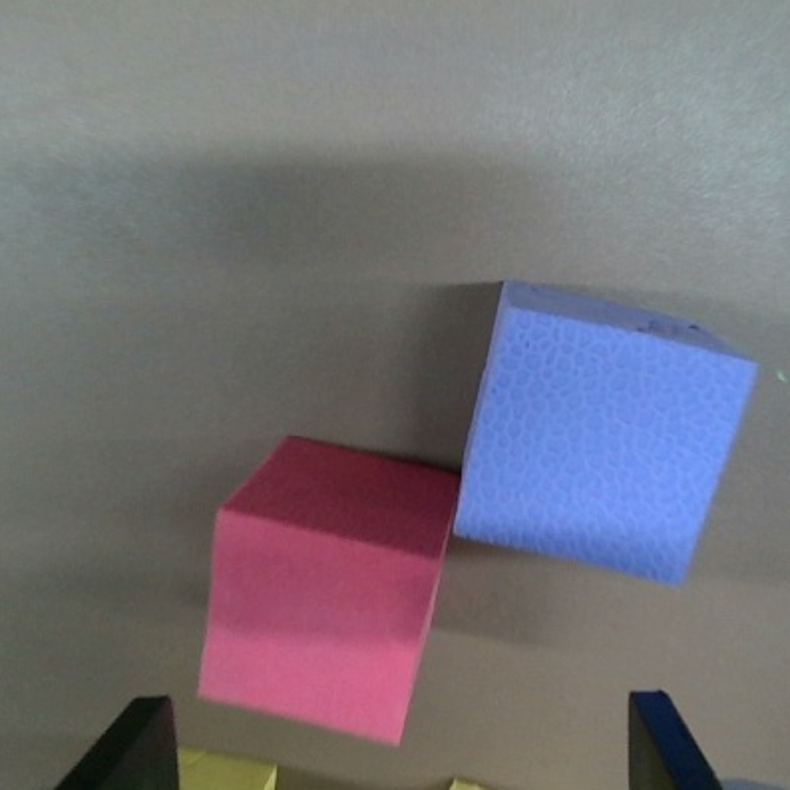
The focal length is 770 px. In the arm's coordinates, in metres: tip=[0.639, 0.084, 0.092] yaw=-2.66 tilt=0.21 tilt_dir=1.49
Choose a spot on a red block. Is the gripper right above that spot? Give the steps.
Red block: at (327, 590)
Where the gripper would land: (427, 612)
Gap right in the picture: about -0.027 m
Gap up in the picture: about 0.005 m
Picture right, in the arm's axes = (cos(yaw), sin(yaw)) = (cos(-2.66), sin(-2.66)) = (-0.886, -0.463)
Picture up, in the arm's axes = (-sin(yaw), cos(yaw)) = (0.463, -0.886)
Move = gap right * picture right + gap up * picture up = -0.027 * (-0.886, -0.463) + 0.005 * (0.463, -0.886) = (0.026, 0.008) m
Target = tip + move = (0.639, 0.084) + (0.026, 0.008) = (0.665, 0.092) m
Length of the move = sqrt(0.026^2 + 0.008^2) = 0.027 m
Lined up (within 0.02 m)? 0.027 >= 0.02, so no
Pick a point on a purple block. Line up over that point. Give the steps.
Purple block: at (603, 432)
Where the gripper would land: (427, 612)
Gap right in the picture: about 0.043 m
Gap up in the picture: about 0.050 m
Picture right, in the arm's axes = (cos(yaw), sin(yaw)) = (cos(-2.66), sin(-2.66)) = (-0.886, -0.463)
Picture up, in the arm's axes = (-sin(yaw), cos(yaw)) = (0.463, -0.886)
Move = gap right * picture right + gap up * picture up = 0.043 * (-0.886, -0.463) + 0.050 * (0.463, -0.886) = (-0.015, -0.064) m
Target = tip + move = (0.639, 0.084) + (-0.015, -0.064) = (0.624, 0.020) m
Length of the move = sqrt((-0.015)^2 + (-0.064)^2) = 0.066 m
Lined up already (within 0.02 m)? 0.066 >= 0.02, so no
